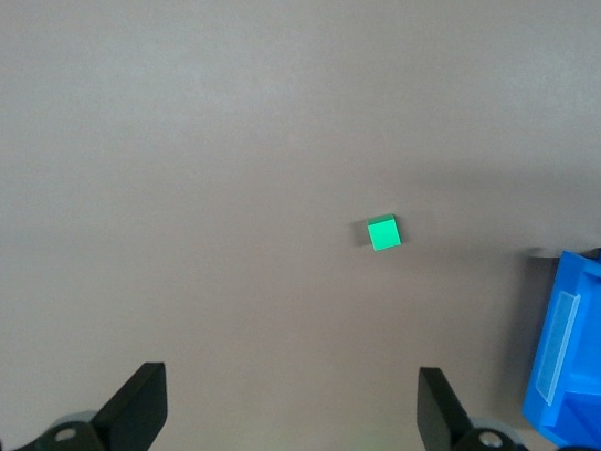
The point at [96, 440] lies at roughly 10.5 centimeters from the camera.
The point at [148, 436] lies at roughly 13.8 centimeters from the camera.
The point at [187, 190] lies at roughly 58.2 centimeters from the camera.
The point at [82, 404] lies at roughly 68.1 centimeters from the camera.
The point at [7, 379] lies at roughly 68.2 centimeters from the camera.
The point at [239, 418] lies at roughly 66.0 centimeters from the camera.
